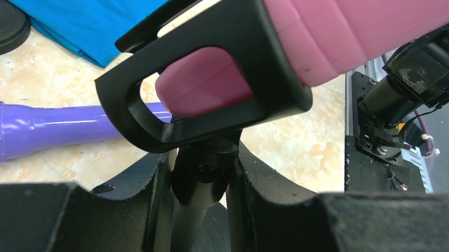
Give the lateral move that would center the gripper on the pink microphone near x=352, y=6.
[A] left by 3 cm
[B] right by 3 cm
B
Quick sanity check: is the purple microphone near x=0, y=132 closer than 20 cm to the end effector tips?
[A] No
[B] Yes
B
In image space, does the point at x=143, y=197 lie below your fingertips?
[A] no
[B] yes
B
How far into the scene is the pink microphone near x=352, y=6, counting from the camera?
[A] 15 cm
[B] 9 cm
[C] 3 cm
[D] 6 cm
D
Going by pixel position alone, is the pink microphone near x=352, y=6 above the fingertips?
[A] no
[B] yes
B
